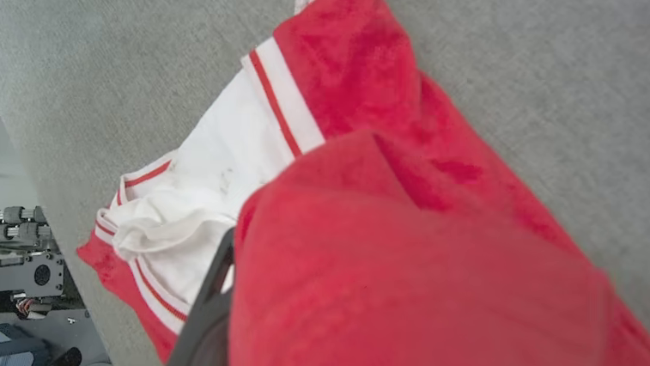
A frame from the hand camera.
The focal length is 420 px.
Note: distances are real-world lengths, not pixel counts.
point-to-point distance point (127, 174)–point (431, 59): 16 cm
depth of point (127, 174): 21 cm
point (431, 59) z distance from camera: 19 cm
